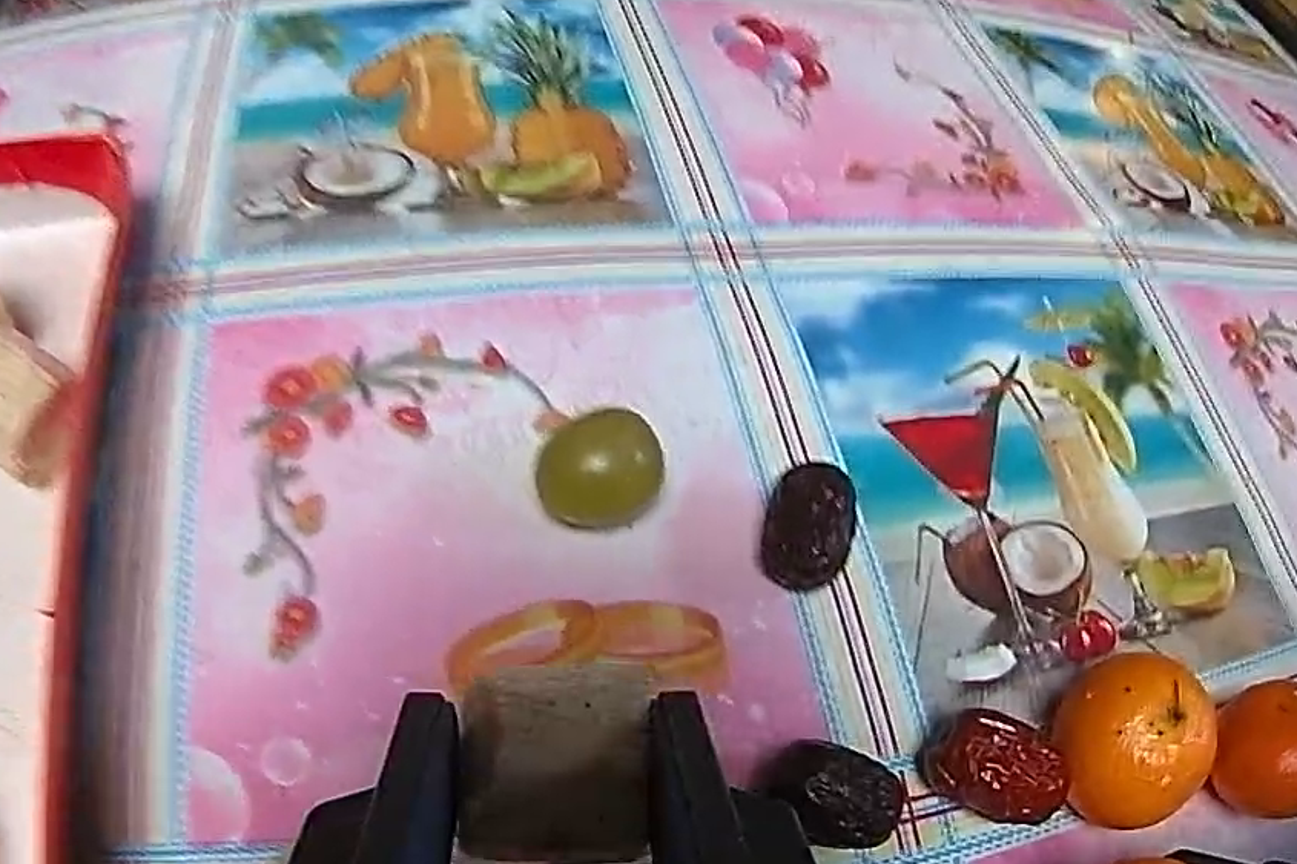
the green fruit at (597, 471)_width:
26 millimetres.
